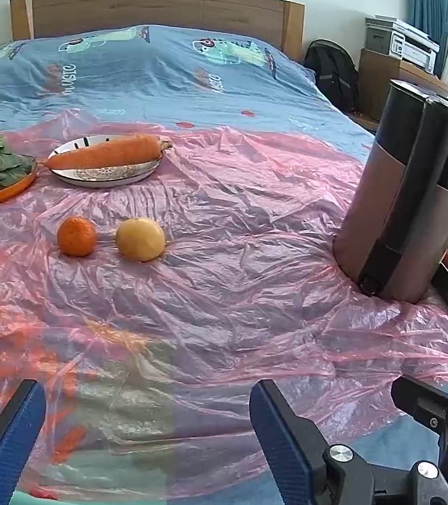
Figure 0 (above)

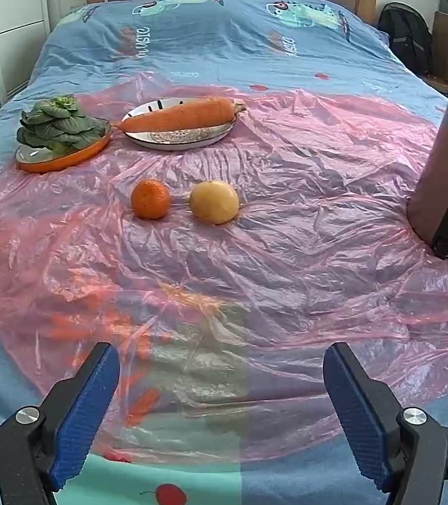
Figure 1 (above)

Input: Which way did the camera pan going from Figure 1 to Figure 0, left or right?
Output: Right.
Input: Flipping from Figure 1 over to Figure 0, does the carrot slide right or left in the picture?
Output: Left.
